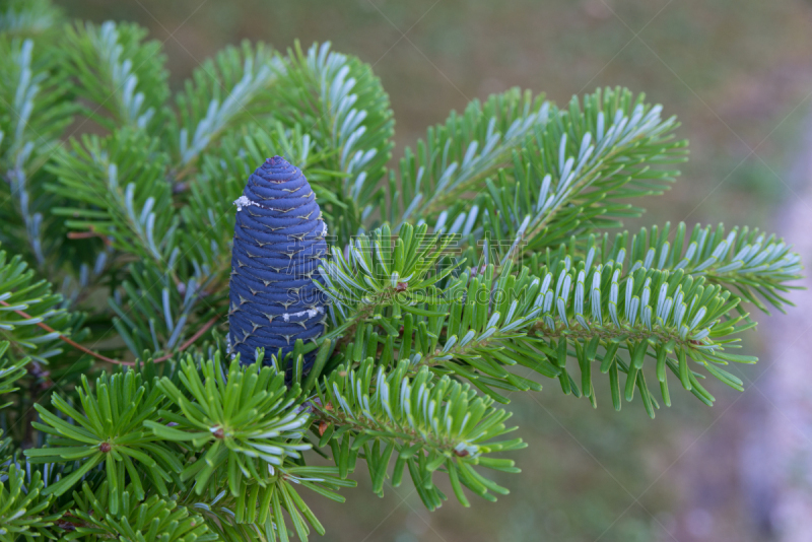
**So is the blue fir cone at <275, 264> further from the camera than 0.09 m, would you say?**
Yes

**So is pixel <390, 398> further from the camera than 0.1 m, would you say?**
Yes

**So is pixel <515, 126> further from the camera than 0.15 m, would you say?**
Yes

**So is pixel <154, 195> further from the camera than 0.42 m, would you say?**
No

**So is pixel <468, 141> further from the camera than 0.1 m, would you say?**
Yes

